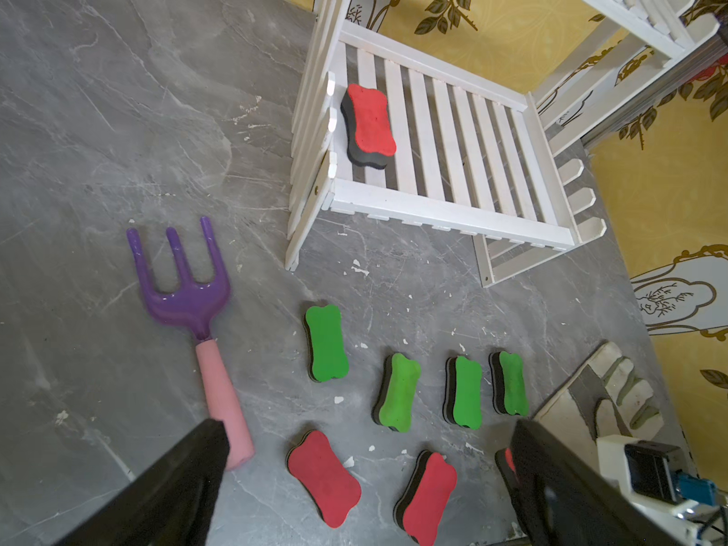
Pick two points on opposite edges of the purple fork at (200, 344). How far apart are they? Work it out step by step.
Physical size ≈ 20.9 cm
Endpoints: (170, 227), (232, 469)
Apparent size = √((232 - 170)² + (469 - 227)²) = 250 px
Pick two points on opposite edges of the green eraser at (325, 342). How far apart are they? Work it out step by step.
Physical size ≈ 3.4 cm
Endpoints: (310, 344), (343, 341)
Apparent size = √((343 - 310)² + (344 - 341)²) = 33 px
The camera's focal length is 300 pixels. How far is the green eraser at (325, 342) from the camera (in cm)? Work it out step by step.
Depth = focal length · physical size / apparent size = 300 · 3.4 / 33 = 30.9 cm
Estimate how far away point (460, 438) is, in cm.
35.4
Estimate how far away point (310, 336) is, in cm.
31.2
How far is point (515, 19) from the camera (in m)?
0.57
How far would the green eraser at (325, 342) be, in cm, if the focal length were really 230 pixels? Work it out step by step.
Depth = focal length · physical size / apparent size = 230 · 3.4 / 33 = 23.7 cm
